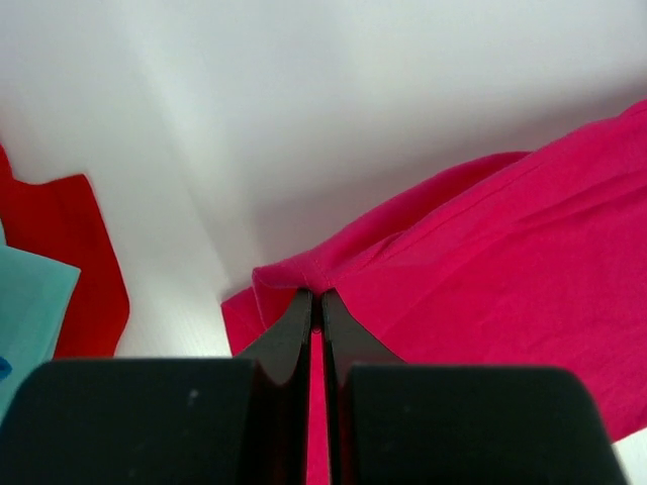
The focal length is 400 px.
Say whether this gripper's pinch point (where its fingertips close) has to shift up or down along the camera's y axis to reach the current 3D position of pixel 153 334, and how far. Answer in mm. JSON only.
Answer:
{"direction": "down", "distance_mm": 45}

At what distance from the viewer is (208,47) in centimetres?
27.1

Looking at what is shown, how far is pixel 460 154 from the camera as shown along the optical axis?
0.317 m

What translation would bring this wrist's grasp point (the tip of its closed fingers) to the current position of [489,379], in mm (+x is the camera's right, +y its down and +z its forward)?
(17, -7, -116)

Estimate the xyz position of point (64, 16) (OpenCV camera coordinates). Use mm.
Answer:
(-167, -146, 251)

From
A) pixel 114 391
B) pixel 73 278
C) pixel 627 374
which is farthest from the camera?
pixel 627 374

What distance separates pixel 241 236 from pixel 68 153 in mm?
124

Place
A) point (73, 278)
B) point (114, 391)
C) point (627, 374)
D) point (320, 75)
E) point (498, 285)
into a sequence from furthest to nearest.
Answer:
point (627, 374), point (498, 285), point (320, 75), point (73, 278), point (114, 391)

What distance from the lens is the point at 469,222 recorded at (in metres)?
0.295

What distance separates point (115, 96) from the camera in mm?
260

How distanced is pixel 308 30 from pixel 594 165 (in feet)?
0.805

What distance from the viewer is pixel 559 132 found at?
0.337m

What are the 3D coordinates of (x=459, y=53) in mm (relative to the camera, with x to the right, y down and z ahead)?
(107, -152, 313)

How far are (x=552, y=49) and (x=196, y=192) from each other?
1.030ft

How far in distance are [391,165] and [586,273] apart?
19.6 cm

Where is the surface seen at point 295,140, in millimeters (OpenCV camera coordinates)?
(-21, -75, 288)

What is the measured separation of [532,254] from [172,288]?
28.2 centimetres

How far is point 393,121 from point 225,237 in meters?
0.154

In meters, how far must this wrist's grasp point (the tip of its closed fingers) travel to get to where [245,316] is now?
0.144

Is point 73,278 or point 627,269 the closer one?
point 73,278

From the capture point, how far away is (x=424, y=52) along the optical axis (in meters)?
0.306

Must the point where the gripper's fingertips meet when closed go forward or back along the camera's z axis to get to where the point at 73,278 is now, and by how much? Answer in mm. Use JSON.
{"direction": "forward", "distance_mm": 71}

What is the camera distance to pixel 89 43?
255mm

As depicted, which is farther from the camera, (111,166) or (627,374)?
(627,374)

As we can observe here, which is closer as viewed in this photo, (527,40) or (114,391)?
(114,391)

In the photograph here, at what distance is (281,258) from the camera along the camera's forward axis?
0.290 metres

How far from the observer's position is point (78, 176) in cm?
25.6
